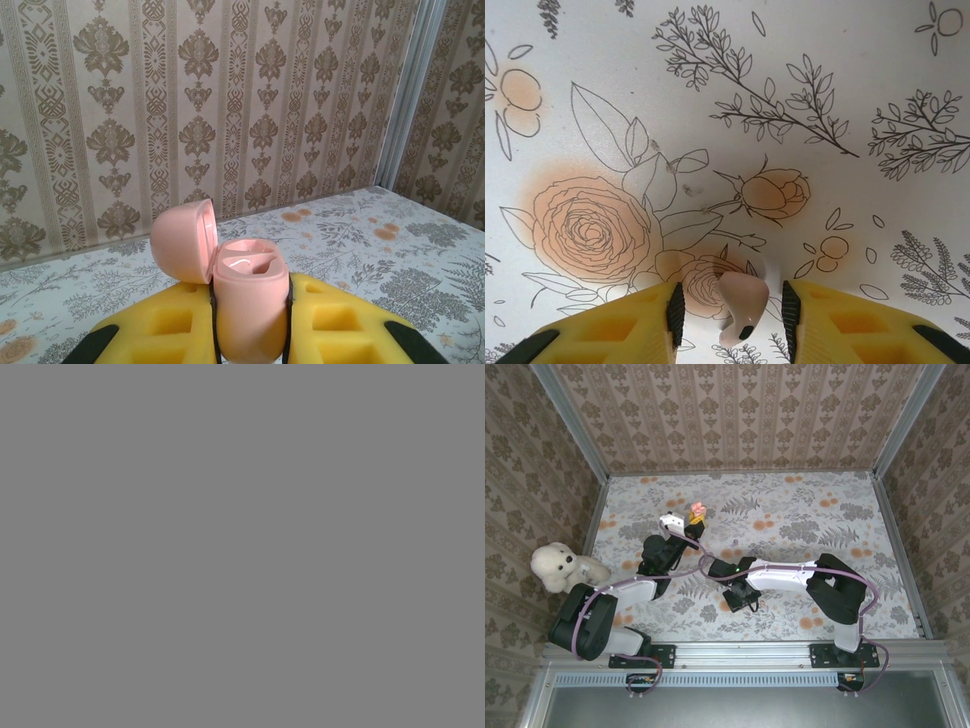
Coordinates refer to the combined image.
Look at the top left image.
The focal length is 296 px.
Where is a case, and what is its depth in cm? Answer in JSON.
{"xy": [250, 296], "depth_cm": 7.0}
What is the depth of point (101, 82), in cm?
41.7
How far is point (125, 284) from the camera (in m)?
0.397
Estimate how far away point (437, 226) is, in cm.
61.4
